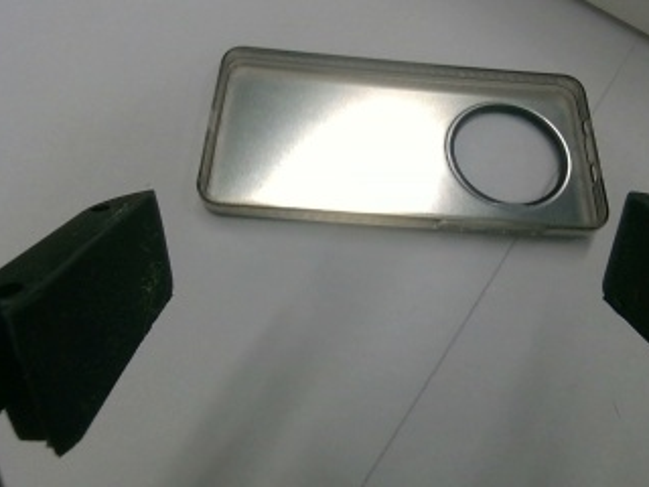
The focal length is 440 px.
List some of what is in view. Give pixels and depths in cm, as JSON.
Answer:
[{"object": "phone case", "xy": [390, 143], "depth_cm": 19.4}]

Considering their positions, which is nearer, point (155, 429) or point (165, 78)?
point (155, 429)

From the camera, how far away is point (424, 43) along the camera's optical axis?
8.54 inches

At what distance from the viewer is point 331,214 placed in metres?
0.179

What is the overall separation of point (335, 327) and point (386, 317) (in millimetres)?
19

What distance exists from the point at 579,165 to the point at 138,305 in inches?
7.55

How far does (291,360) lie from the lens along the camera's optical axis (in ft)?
0.518

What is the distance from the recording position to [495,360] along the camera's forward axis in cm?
15.9

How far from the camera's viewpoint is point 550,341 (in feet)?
0.533

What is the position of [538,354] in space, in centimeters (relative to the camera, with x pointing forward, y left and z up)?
(16.1, -8.1, -4.2)

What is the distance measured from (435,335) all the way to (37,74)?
202 mm

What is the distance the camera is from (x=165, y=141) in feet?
0.624

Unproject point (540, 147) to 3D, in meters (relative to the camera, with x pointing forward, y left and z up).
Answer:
(0.196, -0.100, 0.045)

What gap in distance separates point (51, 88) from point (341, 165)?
0.424ft

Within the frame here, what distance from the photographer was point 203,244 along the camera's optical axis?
0.569 feet

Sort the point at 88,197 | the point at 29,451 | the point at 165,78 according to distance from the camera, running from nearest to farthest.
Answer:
the point at 29,451 → the point at 88,197 → the point at 165,78

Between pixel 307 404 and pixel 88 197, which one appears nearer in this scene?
pixel 307 404

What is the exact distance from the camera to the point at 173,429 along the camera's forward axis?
149 mm
